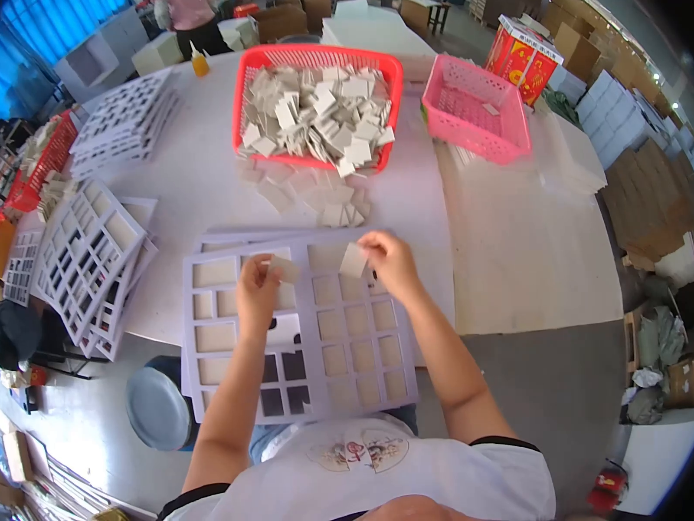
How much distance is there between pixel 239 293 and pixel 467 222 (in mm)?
548

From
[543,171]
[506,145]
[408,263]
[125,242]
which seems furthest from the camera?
[543,171]

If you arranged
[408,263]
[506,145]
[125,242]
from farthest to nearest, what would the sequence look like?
[506,145], [125,242], [408,263]

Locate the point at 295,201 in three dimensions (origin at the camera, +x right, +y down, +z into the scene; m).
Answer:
(-0.115, -0.135, 0.589)

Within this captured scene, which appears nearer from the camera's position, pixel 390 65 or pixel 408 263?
pixel 408 263

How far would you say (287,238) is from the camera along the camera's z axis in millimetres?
535

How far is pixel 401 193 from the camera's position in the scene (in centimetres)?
61.0

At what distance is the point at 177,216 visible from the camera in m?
0.607

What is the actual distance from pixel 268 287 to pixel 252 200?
290mm

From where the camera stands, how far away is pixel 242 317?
1.224ft

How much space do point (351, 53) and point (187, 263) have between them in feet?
1.930

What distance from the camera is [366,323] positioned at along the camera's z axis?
18.58 inches

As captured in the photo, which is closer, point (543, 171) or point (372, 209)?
point (372, 209)

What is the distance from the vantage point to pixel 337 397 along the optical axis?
42.6 cm

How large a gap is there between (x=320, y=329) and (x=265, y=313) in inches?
4.72

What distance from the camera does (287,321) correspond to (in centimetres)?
47.1

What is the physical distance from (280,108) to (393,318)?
0.505 meters

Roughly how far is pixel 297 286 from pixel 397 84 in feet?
1.573

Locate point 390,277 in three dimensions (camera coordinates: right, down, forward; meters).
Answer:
(0.066, 0.026, 0.402)

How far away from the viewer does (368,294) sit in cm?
48.8

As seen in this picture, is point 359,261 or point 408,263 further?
point 359,261

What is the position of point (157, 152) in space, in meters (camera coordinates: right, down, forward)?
(-0.606, -0.355, 0.653)

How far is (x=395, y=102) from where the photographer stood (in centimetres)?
49.5
